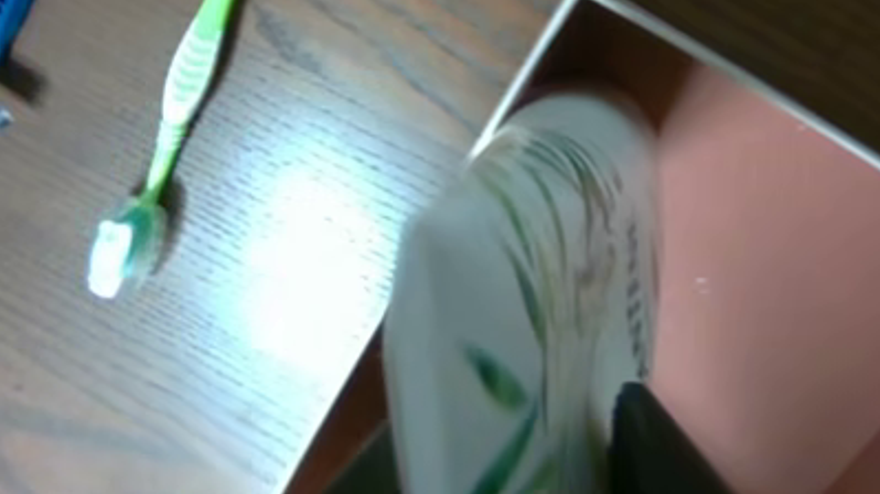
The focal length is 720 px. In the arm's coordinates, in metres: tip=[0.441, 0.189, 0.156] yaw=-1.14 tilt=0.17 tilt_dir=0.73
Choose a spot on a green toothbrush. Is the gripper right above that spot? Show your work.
Green toothbrush: pixel (129, 239)
Going straight down, the gripper lands at: (553, 155)
Gap right in the picture ≈ -0.152 m
Gap up in the picture ≈ -0.030 m
Picture right, in the arm's axes = (cos(yaw), sin(yaw)) = (cos(-1.14), sin(-1.14)) = (0.418, -0.909)
Picture up, in the arm's axes = (-sin(yaw), cos(yaw)) = (0.909, 0.418)
Move = gap right × picture right + gap up × picture up = -0.152 × (0.418, -0.909) + (-0.030) × (0.909, 0.418) = (-0.091, 0.126) m
Target = tip + move = (0.441, 0.189) + (-0.091, 0.126) = (0.350, 0.315) m
Length of the move = √((-0.091)² + 0.126²) = 0.155 m
Lined up (within 0.02 m)? 0.155 ≥ 0.02, so no
